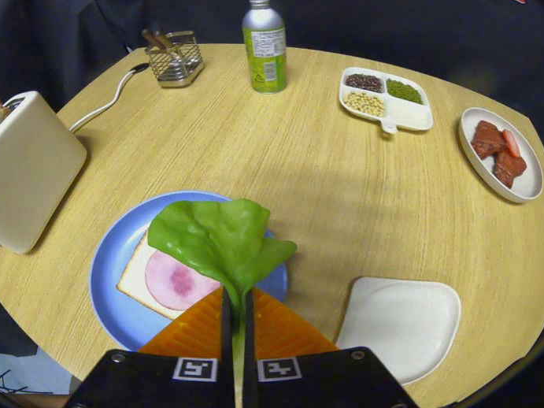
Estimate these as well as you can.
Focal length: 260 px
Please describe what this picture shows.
A gripper holds a green leaf above a blue plate with bread and a round pink slice, on a wooden table that also holds several dishes, a bottle, a wire basket and a cream-coloured appliance.
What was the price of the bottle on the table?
The photo does not show its price.
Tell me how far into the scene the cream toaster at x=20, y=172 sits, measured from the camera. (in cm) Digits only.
20.9
